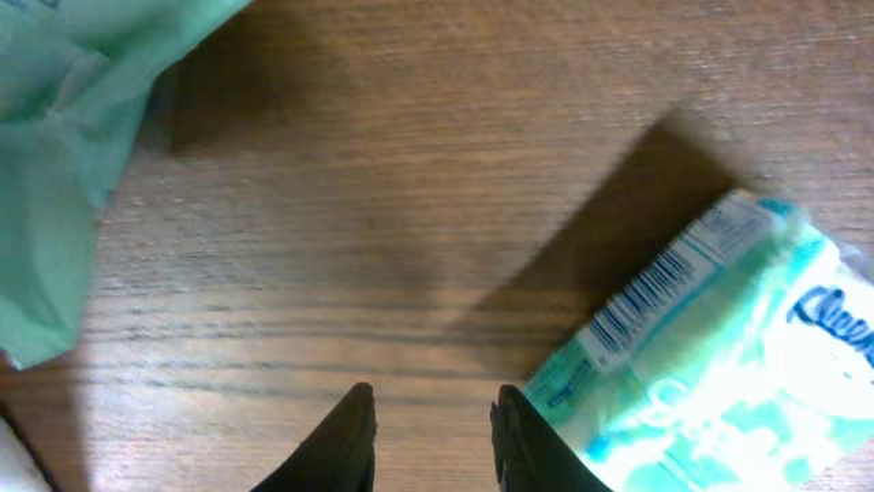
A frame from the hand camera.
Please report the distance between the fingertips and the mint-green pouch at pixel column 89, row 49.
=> 90 millimeters
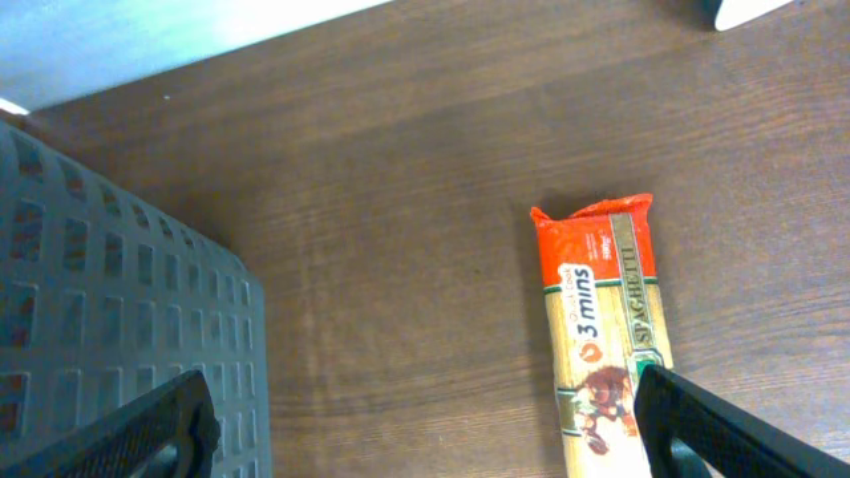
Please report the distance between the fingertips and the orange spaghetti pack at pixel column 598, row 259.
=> 265 millimeters
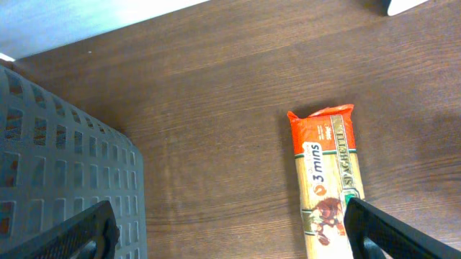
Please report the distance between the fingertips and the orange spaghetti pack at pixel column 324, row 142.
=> 263 millimeters
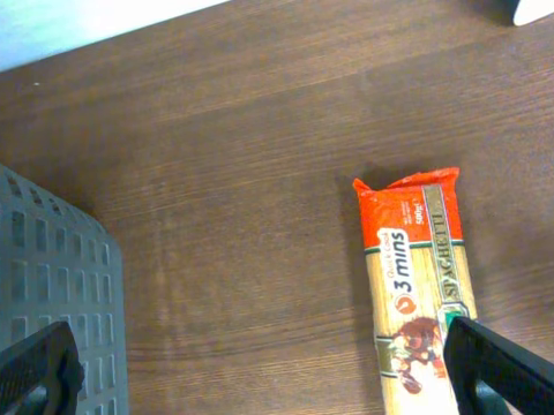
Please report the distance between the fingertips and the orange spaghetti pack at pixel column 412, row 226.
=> 264 millimeters
